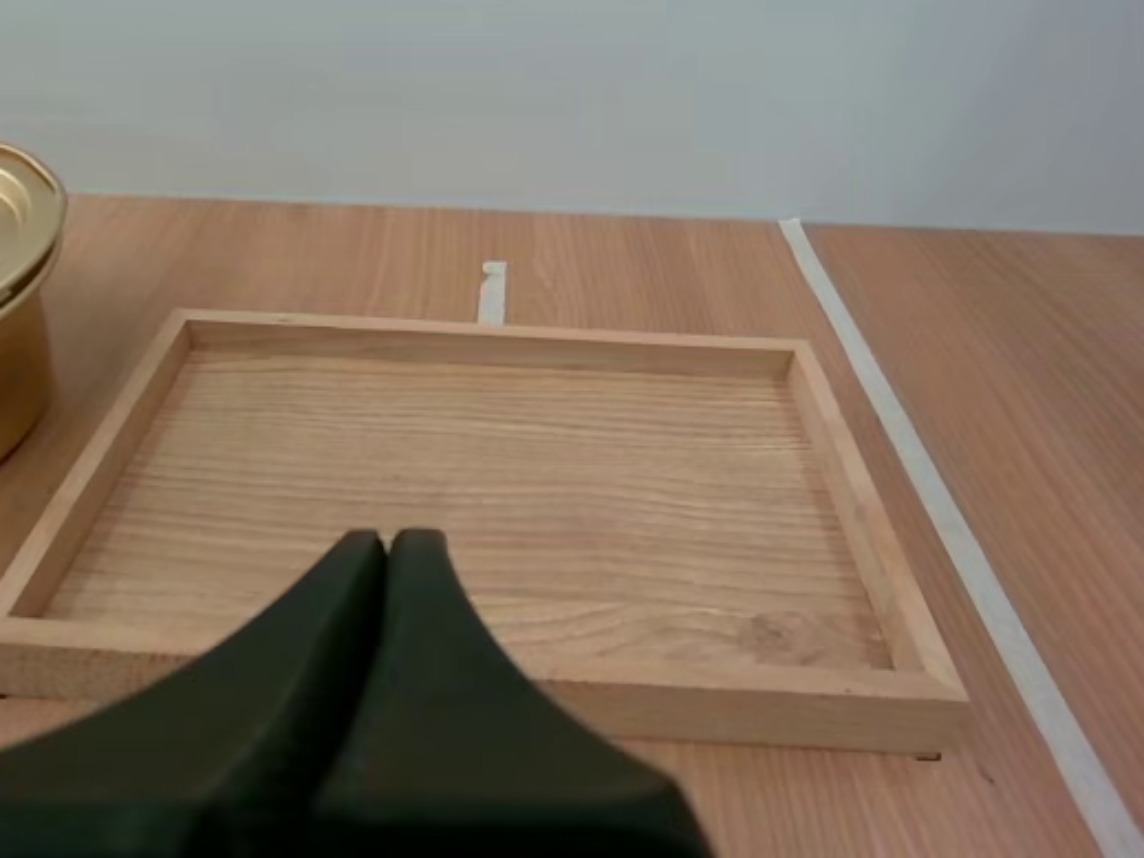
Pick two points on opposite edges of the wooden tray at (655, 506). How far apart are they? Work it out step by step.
Actual size ≈ 25.8 cm
Edge pixels: (52, 502), (900, 549)
Size in the image = √((900 - 52)² + (549 - 502)²) = 849 px
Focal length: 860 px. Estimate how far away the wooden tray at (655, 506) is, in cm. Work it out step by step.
Distance from the camera = focal length × actual size / size in the image = 860 × 25.8 / 849 = 26.1 cm
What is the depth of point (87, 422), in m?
0.328
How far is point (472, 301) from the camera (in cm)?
40.6
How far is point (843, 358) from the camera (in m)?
0.374
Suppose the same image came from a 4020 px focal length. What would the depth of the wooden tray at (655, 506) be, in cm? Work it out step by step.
Distance from the camera = focal length × actual size / size in the image = 4020 × 25.8 / 849 = 122.2 cm
